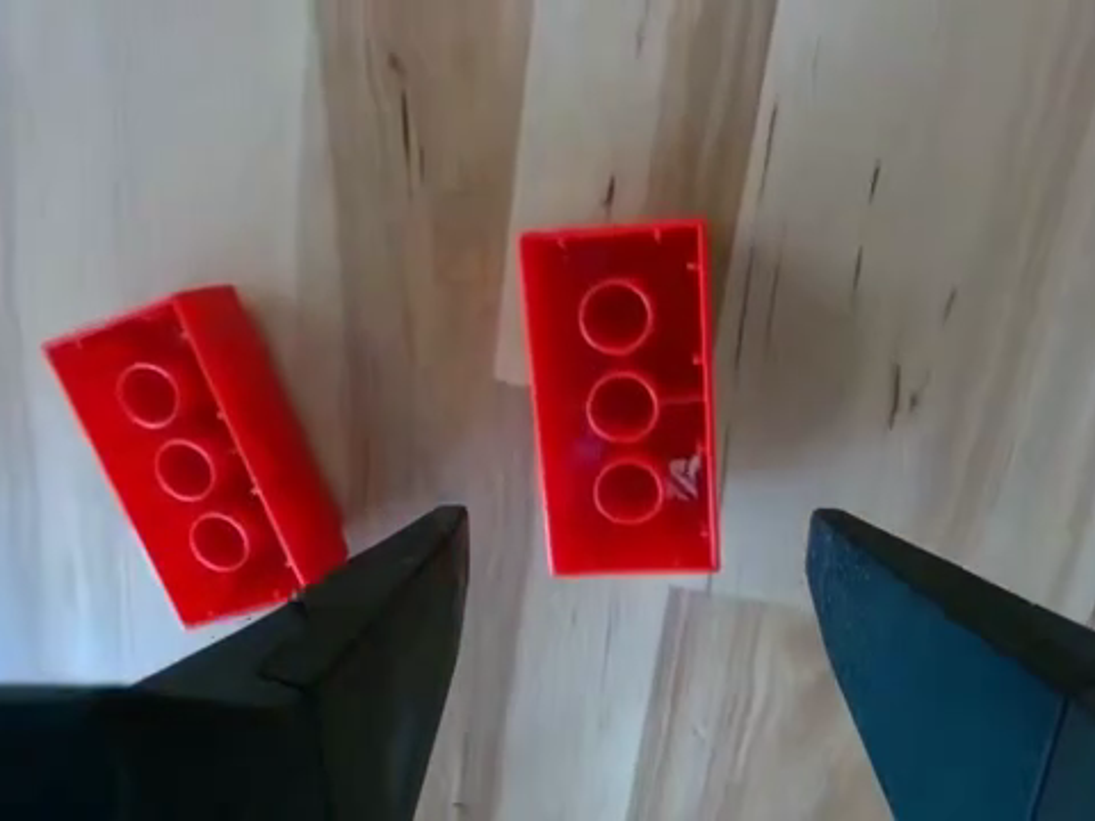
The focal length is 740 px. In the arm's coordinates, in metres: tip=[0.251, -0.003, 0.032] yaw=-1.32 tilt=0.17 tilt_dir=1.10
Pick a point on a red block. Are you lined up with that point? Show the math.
Red block: at (165, 375)
Going straight down, the gripper lands at: (659, 487)
Gap right in the image ≈ -0.095 m
Gap up in the image ≈ 0.020 m
Image right, in the arm's axes = (cos(yaw), sin(yaw)) = (cos(-1.32), sin(-1.32)) = (0.248, -0.969)
Image up, in the arm's axes = (-sin(yaw), cos(yaw)) = (0.969, 0.248)
Move = gap right × image right + gap up × image up = -0.095 × (0.248, -0.969) + 0.020 × (0.969, 0.248) = (-0.004, 0.097) m
Target = tip + move = (0.251, -0.003) + (-0.004, 0.097) = (0.247, 0.094) m
Distance to move = √((-0.004)² + 0.097²) = 0.097 m
Lined up (within 0.02 m)? 0.097 ≥ 0.02, so no
